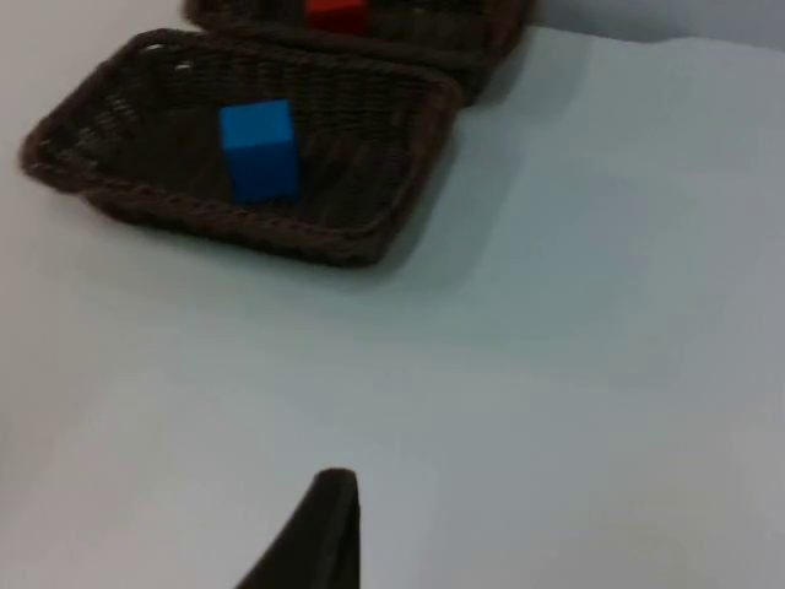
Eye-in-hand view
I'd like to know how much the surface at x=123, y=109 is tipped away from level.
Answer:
65°
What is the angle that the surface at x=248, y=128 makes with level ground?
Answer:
1°
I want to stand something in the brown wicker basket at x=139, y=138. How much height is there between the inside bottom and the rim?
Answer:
4.9 centimetres
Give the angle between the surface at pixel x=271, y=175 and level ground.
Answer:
89°
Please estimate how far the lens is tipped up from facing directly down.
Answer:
41°
